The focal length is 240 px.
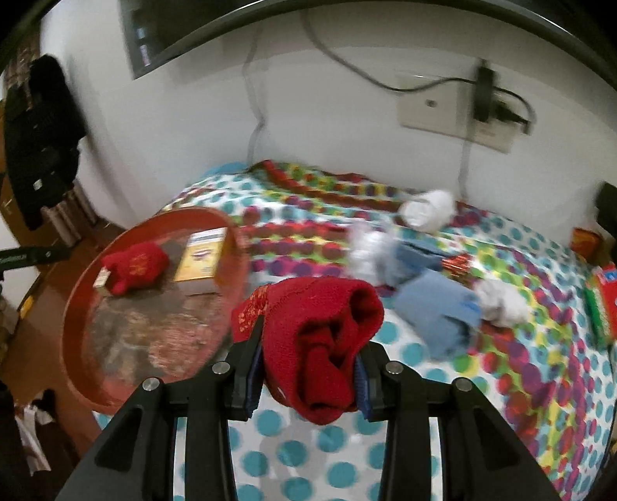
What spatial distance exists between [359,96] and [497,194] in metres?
0.259

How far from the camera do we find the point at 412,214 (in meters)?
0.271

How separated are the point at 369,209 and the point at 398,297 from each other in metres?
0.172

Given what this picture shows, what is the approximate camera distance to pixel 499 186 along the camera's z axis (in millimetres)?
273

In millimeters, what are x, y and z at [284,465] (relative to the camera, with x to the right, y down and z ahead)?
(-19, 167, 131)

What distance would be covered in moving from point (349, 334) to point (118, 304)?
1.136 ft

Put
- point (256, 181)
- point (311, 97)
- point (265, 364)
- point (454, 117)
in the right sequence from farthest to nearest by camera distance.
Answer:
point (256, 181) > point (311, 97) > point (454, 117) > point (265, 364)

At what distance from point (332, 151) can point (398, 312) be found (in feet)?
0.943

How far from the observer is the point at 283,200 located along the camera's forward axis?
0.390 m

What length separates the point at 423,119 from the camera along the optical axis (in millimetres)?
274

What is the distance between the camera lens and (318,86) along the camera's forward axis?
1.027 feet

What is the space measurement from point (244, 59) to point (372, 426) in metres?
0.536

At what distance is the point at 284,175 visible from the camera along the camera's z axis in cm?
43.2

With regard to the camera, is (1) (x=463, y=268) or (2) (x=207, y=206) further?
(2) (x=207, y=206)

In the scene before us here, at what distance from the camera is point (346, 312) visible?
0.086 metres

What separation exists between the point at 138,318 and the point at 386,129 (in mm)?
437

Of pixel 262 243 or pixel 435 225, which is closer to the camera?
pixel 435 225

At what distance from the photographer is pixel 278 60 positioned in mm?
301

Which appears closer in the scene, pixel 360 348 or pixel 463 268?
pixel 360 348

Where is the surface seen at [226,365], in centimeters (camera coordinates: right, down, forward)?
(-2.9, 4.0, 7.4)

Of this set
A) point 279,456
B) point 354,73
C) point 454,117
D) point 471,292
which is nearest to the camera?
point 279,456

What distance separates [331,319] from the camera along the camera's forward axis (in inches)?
3.27

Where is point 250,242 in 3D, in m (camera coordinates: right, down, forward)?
(-0.080, -0.011, 0.323)
